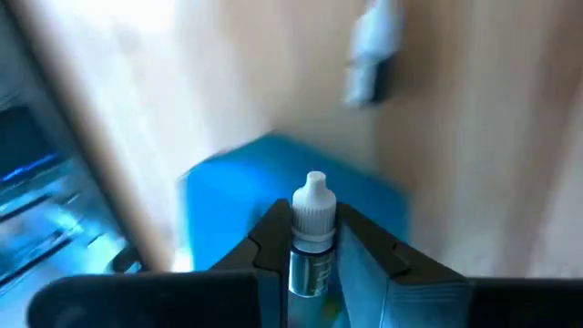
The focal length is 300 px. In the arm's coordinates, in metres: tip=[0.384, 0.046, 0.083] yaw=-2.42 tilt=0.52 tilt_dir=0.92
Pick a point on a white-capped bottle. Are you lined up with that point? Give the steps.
White-capped bottle: pixel (311, 239)
Going straight down, the gripper lands at: (376, 149)
Error right in the image ~ 0.005 m, ignoring height (the point only appears left of the landing spot because of the viewpoint)
Error up in the image ~ 0.006 m, ignoring height (the point only appears below the landing spot because of the viewpoint)
Image right, in the arm's axes = (cos(yaw), sin(yaw)) = (cos(-2.42), sin(-2.42)) = (-0.751, -0.661)
Image up, in the arm's axes = (-sin(yaw), cos(yaw)) = (0.661, -0.751)
Move = error right * image right + error up * image up = 0.005 * (-0.751, -0.661) + 0.006 * (0.661, -0.751) = (0.000, -0.008) m
Target = tip + move = (0.384, 0.046) + (0.000, -0.008) = (0.384, 0.038) m
Distance to move = sqrt(0.000**2 + (-0.008)**2) = 0.008 m
Lined up (within 0.02 m)? 0.008 < 0.02, so yes
